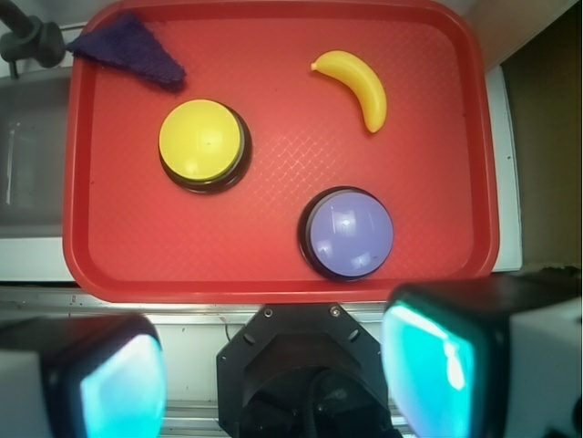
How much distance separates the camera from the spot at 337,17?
11.7 in
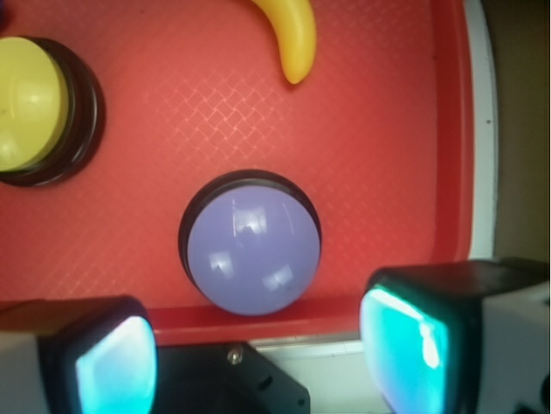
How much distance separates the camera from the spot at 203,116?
6.8 in
